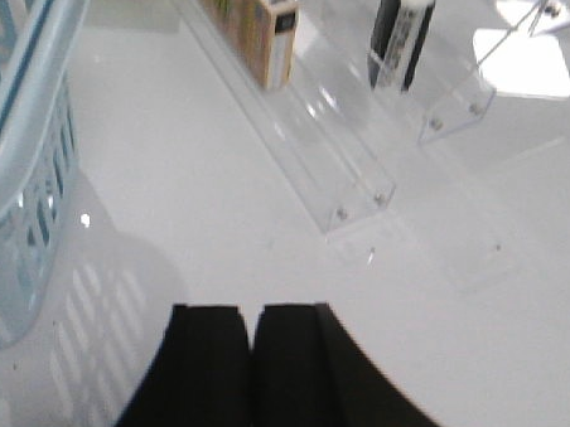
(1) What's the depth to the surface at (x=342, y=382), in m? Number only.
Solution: 0.090
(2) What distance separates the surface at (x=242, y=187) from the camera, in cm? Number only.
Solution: 46.2
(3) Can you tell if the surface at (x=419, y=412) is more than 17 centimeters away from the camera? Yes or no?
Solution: No.
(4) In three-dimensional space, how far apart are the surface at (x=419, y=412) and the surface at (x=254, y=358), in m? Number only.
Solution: 0.029
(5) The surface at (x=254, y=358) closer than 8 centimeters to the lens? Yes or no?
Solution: No.
